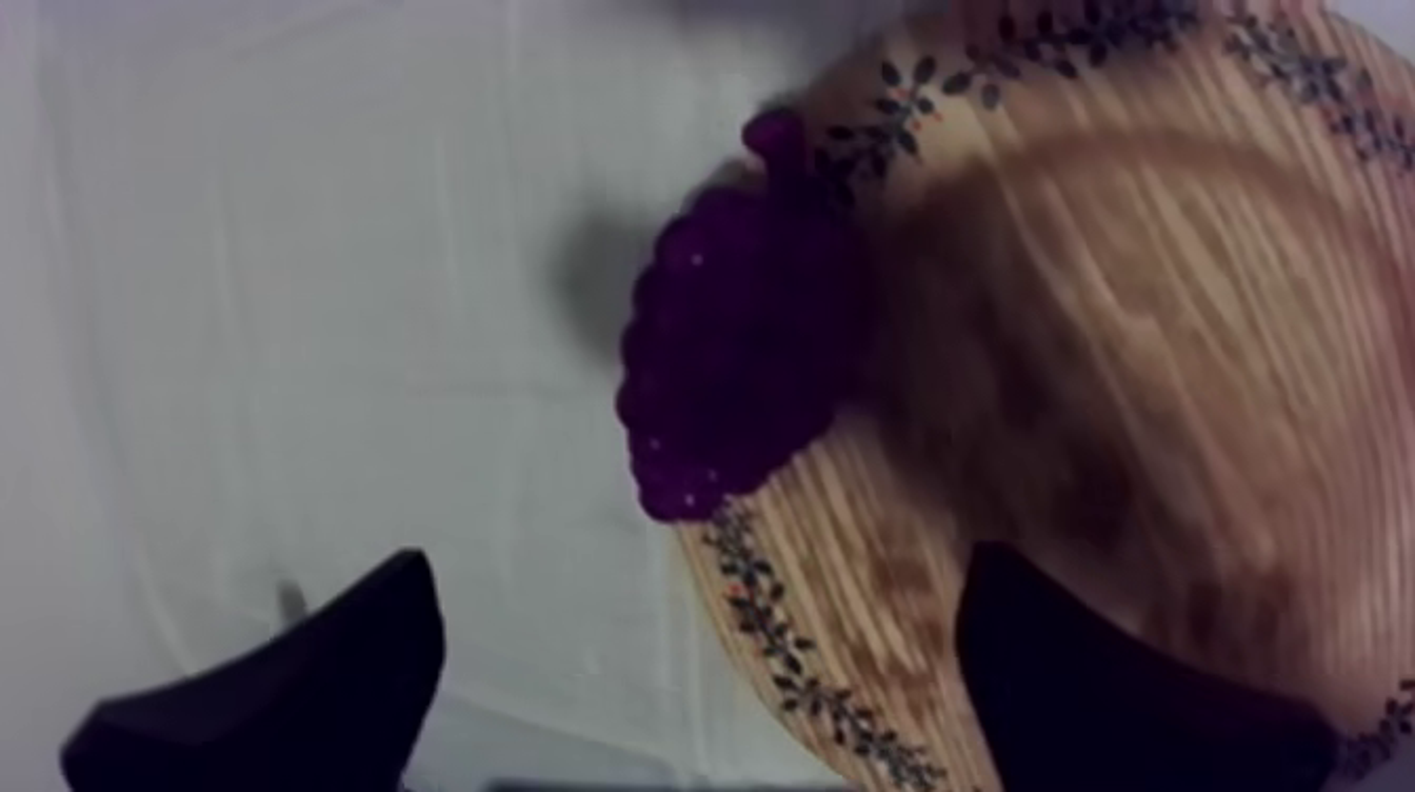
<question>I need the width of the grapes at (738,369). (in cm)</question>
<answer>Maybe 6.5 cm.</answer>
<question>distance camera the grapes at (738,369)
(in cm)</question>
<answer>21.1 cm.</answer>
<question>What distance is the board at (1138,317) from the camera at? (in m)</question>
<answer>I'd estimate 0.216 m.</answer>
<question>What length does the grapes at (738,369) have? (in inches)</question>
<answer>around 3.8 in</answer>
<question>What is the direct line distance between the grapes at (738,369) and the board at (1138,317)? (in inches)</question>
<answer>Roughly 4.6 in.</answer>
